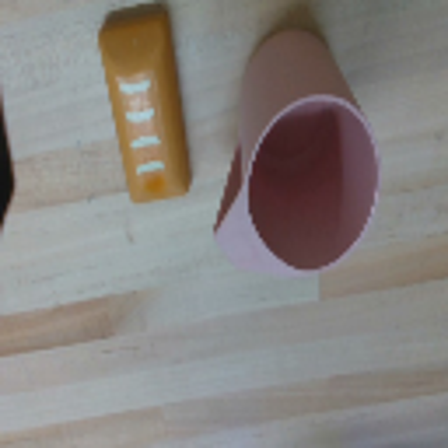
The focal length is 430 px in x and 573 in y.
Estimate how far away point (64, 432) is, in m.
0.459
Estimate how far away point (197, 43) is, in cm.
31.7
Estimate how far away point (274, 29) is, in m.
0.314
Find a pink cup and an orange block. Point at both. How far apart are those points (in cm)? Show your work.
Pink cup: at (306, 176), depth ≈ 31.9 cm
Orange block: at (141, 106), depth ≈ 30.3 cm
Difference across the image ≈ 12.3 cm
Depth difference = 31.9 - 30.3 = 1.6 cm
Distance = √(difference across the image² + depth difference²) = √(12.3² + 1.6²) = 12.4 cm
